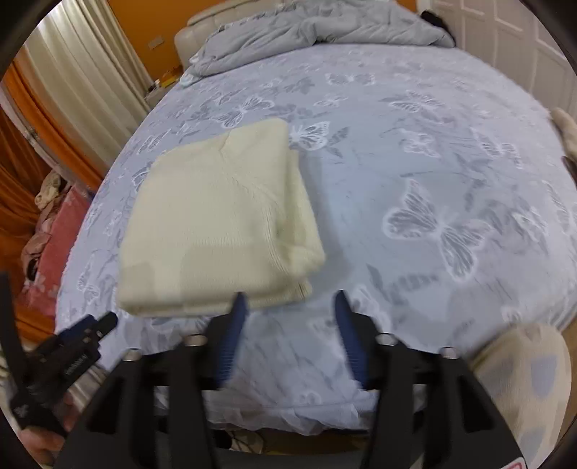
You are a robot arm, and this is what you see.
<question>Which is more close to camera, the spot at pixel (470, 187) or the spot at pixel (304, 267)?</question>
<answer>spot at pixel (304, 267)</answer>
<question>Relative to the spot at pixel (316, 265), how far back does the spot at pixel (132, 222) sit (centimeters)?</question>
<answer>4.6</answer>
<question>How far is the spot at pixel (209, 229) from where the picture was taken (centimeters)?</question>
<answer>20.3</answer>
